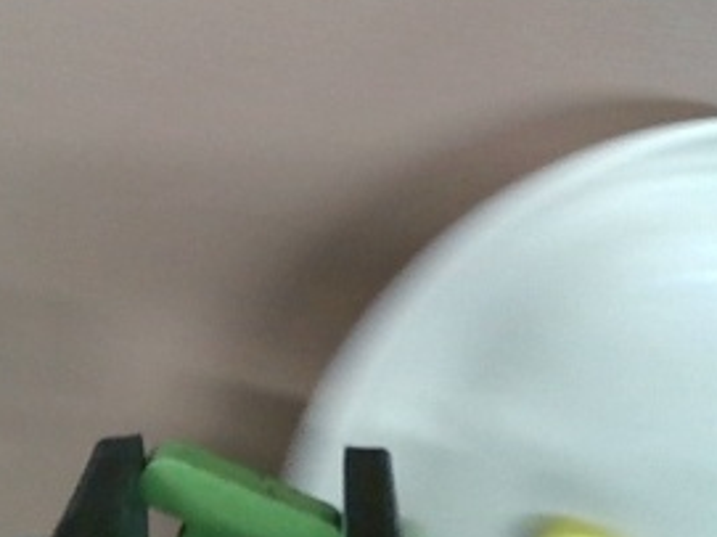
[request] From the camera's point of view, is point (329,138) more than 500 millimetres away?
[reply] No
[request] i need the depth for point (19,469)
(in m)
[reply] 0.234 metres
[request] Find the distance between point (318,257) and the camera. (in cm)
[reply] 23.0 centimetres
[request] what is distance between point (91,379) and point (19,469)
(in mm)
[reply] 26 millimetres
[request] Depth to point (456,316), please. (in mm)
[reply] 226 millimetres
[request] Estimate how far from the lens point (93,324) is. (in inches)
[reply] 8.9 inches
